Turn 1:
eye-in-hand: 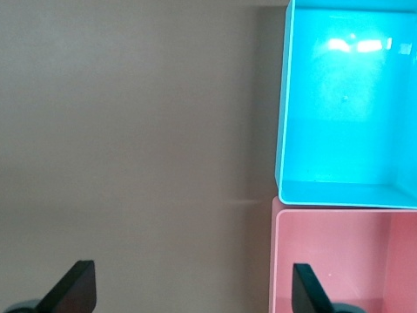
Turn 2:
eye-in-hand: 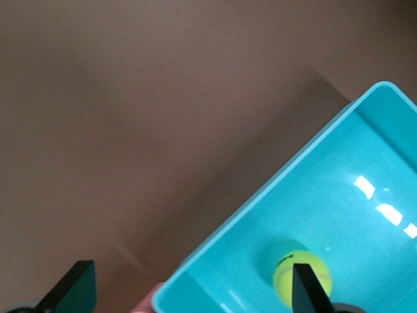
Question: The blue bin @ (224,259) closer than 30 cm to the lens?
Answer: no

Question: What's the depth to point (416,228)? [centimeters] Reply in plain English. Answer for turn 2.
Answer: Point (416,228) lies at roughly 40.4 cm from the camera.

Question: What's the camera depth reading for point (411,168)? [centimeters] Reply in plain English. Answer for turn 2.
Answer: The distance between the camera and point (411,168) comes out to 40.1 cm.

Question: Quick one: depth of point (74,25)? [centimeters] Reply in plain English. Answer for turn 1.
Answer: The estimated depth of point (74,25) from the camera is 56.6 cm.

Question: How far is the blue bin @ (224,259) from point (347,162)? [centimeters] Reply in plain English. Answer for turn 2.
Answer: Between the blue bin @ (224,259) and point (347,162), the distance is 19.6 cm.

